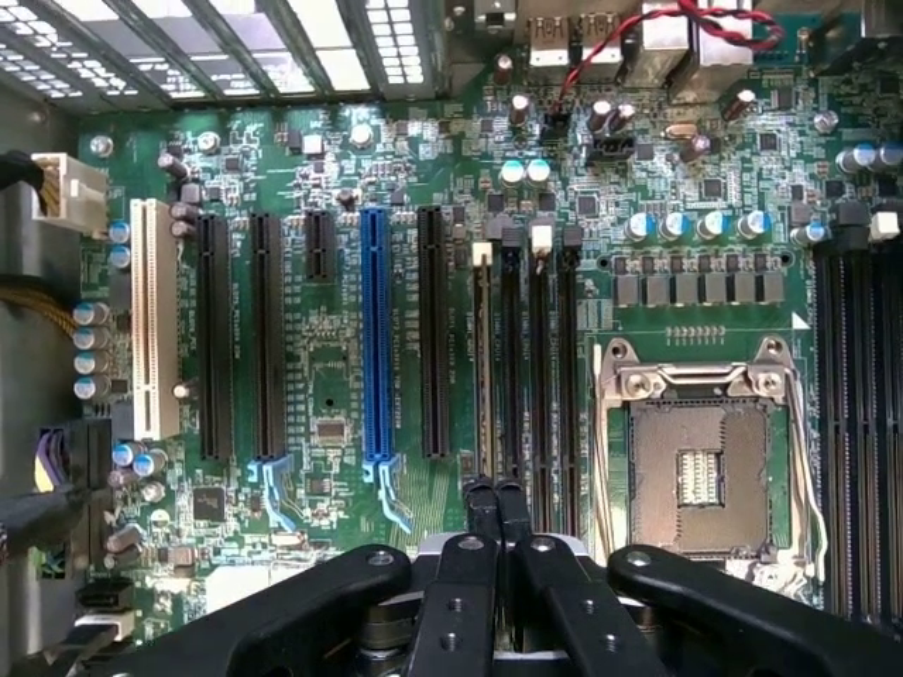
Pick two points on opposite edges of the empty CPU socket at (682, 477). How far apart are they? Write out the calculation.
True size ≈ 4.7 cm
Endpoints: (634, 477), (764, 477)
Apparent size = 764 - 634 = 130 px
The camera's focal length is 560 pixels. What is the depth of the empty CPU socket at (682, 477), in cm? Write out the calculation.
Distance = focal length · true size / apparent size = 560 · 4.7 / 130 = 20.2 cm
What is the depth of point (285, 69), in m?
0.188
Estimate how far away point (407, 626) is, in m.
0.100
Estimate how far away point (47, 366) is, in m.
0.201
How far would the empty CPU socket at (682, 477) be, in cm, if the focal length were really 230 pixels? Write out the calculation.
Distance = focal length · true size / apparent size = 230 · 4.7 / 130 = 8.3 cm
